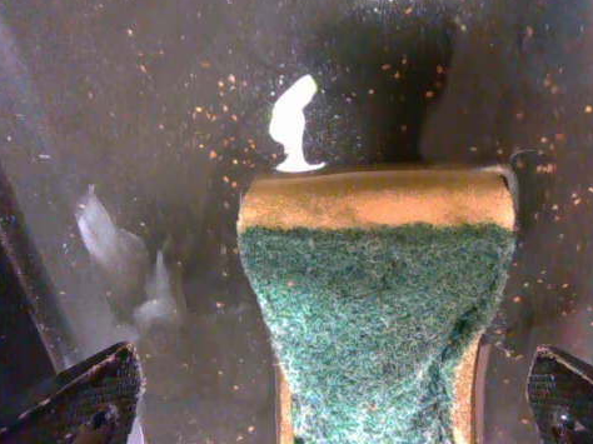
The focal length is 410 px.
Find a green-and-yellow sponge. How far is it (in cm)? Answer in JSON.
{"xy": [373, 282], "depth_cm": 7.9}
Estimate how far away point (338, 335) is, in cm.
8.5
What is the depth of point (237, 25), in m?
0.084
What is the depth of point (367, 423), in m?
0.092
